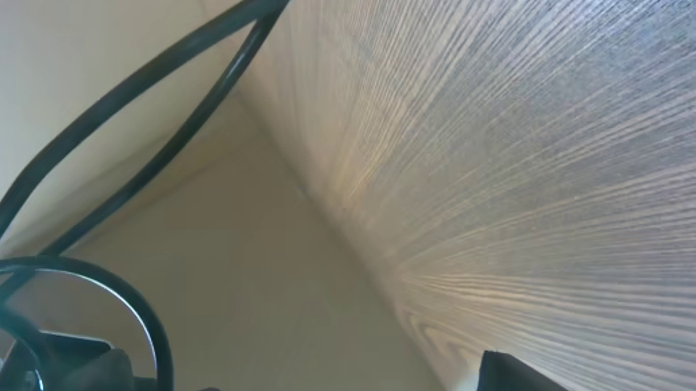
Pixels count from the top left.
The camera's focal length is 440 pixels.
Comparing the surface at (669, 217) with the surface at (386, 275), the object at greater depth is the surface at (386, 275).
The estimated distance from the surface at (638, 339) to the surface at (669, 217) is 4 inches.
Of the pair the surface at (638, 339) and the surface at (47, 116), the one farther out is the surface at (47, 116).
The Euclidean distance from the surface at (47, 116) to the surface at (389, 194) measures 22 inches.
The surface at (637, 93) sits 6 inches from the camera.
